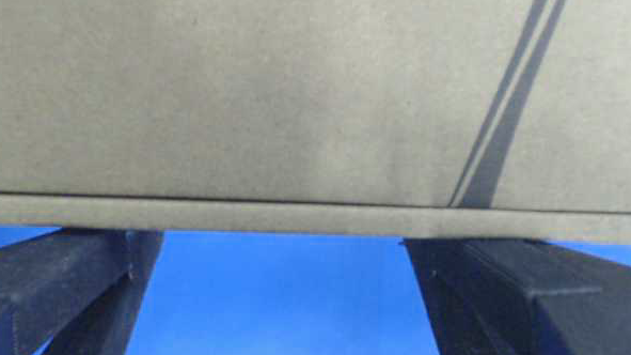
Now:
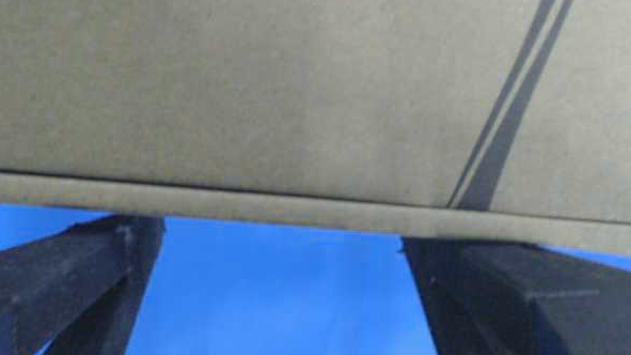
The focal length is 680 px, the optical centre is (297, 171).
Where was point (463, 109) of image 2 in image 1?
moved
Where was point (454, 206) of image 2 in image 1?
moved
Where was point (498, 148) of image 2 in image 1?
moved
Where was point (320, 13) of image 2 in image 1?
moved
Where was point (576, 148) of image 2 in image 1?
moved
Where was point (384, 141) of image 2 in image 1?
moved
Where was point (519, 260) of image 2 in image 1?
on the gripper
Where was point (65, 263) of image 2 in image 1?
on the gripper
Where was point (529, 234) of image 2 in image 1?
moved
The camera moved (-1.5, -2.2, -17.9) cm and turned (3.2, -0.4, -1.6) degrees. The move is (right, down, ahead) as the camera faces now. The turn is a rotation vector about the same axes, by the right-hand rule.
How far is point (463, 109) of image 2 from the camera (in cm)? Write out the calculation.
In image 1: it moved, so can't triangulate
Depth by eye: about 10.8 cm
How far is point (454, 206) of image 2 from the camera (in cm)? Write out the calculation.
In image 1: it moved, so can't triangulate
Depth by eye: about 11.3 cm
